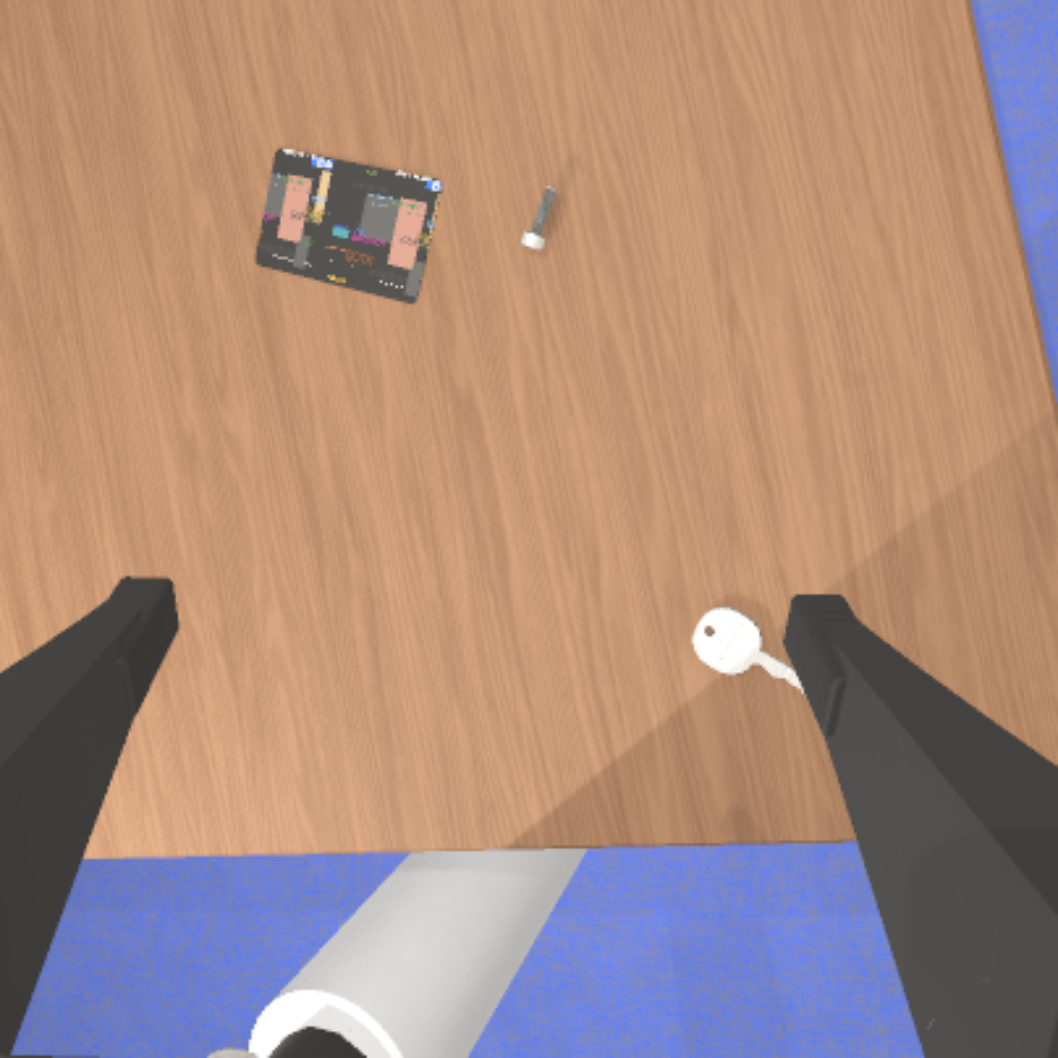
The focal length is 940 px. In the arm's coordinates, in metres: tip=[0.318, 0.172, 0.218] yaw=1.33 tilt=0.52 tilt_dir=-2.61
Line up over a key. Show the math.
Key: pixel (737, 645)
Spot straight below the gripper: (715, 462)
Error right in the picture ~ 0.011 m
Error up in the picture ~ -0.069 m
Picture right, in the arm's axes = (cos(yaw), sin(yaw)) = (cos(1.33), sin(1.33)) = (0.238, 0.971)
Picture up, in the arm's axes = (-sin(yaw), cos(yaw)) = (-0.971, 0.238)
Move = error right * picture right + error up * picture up = 0.011 * (0.238, 0.971) + (-0.069) * (-0.971, 0.238) = (0.070, -0.006) m
New position = tip + move = (0.318, 0.172) + (0.070, -0.006) = (0.388, 0.166) m
Distance to move = sqrt(0.070**2 + (-0.006)**2) = 0.070 m
Lined up before the move (within 0.02 m)? 0.070 >= 0.02, so no
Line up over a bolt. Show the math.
Bolt: pixel (540, 221)
Spot straight below the gripper: (715, 462)
Error right in the picture ~ -0.072 m
Error up in the picture ~ 0.093 m
Picture right, in the arm's axes = (cos(yaw), sin(yaw)) = (cos(1.33), sin(1.33)) = (0.238, 0.971)
Picture up, in the arm's axes = (-sin(yaw), cos(yaw)) = (-0.971, 0.238)
Move = error right * picture right + error up * picture up = -0.072 * (0.238, 0.971) + 0.093 * (-0.971, 0.238) = (-0.107, -0.048) m
New position = tip + move = (0.318, 0.172) + (-0.107, -0.048) = (0.211, 0.124) m
Distance to move = sqrt((-0.107)**2 + (-0.048)**2) = 0.117 m
Lined up before the move (within 0.02 m)? 0.117 >= 0.02, so no
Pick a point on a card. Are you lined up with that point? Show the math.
Card: pixel (349, 223)
Spot straight below the gripper: (715, 462)
Error right in the picture ~ -0.163 m
Error up in the picture ~ 0.096 m
Picture right, in the arm's axes = (cos(yaw), sin(yaw)) = (cos(1.33), sin(1.33)) = (0.238, 0.971)
Picture up, in the arm's axes = (-sin(yaw), cos(yaw)) = (-0.971, 0.238)
Move = error right * picture right + error up * picture up = -0.163 * (0.238, 0.971) + 0.096 * (-0.971, 0.238) = (-0.132, -0.135) m
New position = tip + move = (0.318, 0.172) + (-0.132, -0.135) = (0.186, 0.037) m
Distance to move = sqrt((-0.132)**2 + (-0.135)**2) = 0.189 m
Lined up (within 0.02 m)? 0.189 >= 0.02, so no
